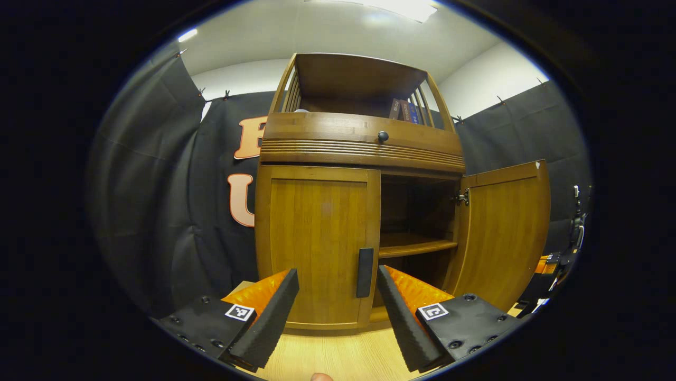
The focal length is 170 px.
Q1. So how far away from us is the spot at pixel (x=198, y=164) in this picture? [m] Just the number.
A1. 0.752

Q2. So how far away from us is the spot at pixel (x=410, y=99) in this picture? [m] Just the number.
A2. 0.741

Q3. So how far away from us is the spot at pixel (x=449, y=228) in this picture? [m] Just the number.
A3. 0.438

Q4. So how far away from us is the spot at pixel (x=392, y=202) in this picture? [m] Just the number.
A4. 0.725

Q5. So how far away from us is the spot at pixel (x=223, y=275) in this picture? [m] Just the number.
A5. 0.776

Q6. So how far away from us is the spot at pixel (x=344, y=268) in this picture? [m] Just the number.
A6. 0.359

